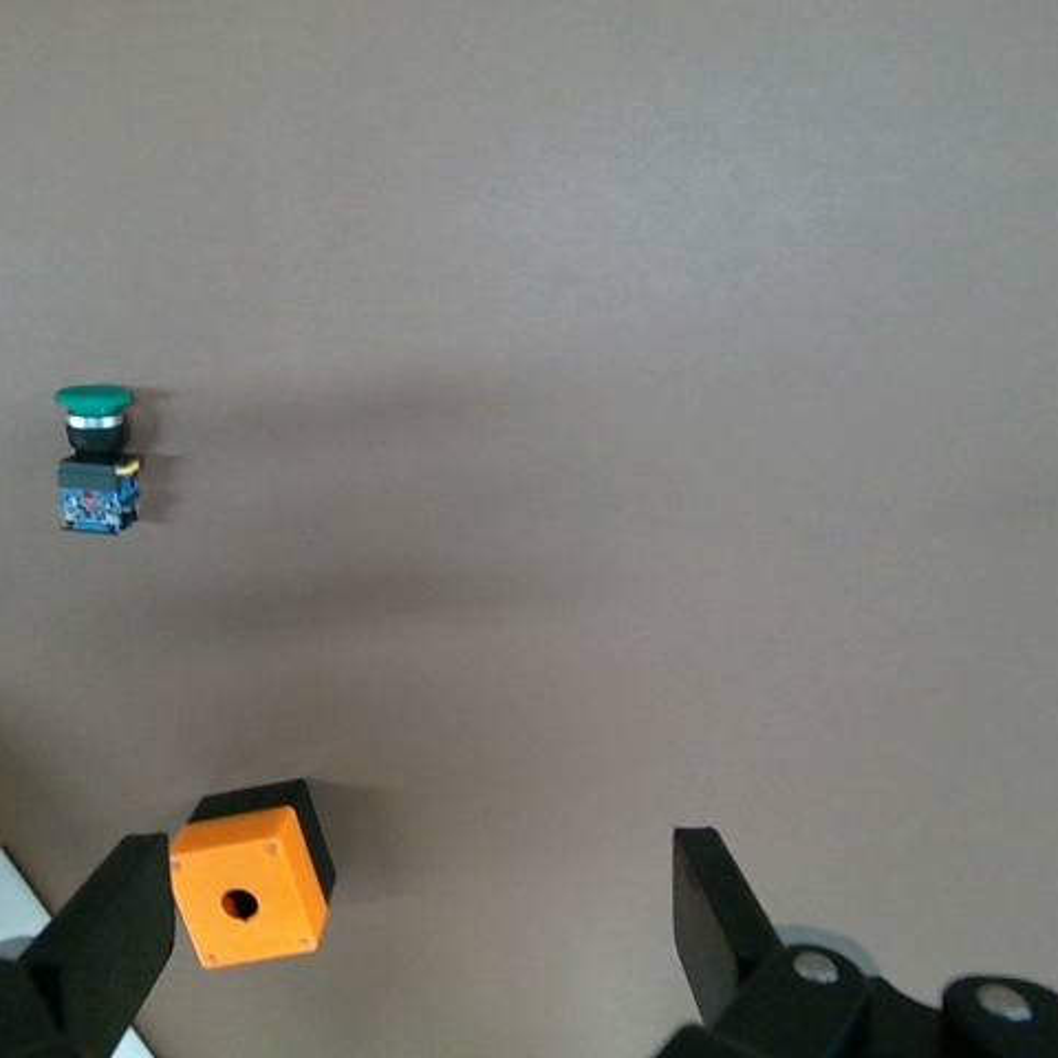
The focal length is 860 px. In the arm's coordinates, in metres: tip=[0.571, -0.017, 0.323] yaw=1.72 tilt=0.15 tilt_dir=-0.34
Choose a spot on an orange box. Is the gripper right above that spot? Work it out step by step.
Orange box: at (250, 865)
Where the gripper would land: (494, 495)
Gap right in the image ≈ -0.138 m
Gap up in the image ≈ -0.202 m
Image right, in the arm's axes = (cos(yaw), sin(yaw)) = (cos(1.72), sin(1.72)) = (-0.149, 0.989)
Image up, in the arm's axes = (-sin(yaw), cos(yaw)) = (-0.989, -0.149)
Move = gap right × image right + gap up × image up = -0.138 × (-0.149, 0.989) + (-0.202) × (-0.989, -0.149) = (0.220, -0.106) m
Goal = tip + move = (0.571, -0.017) + (0.220, -0.106) = (0.791, -0.123) m
Distance to move = √(0.220² + (-0.106)²) = 0.244 m
Lined up (within 0.02 m)? 0.244 ≥ 0.02, so no
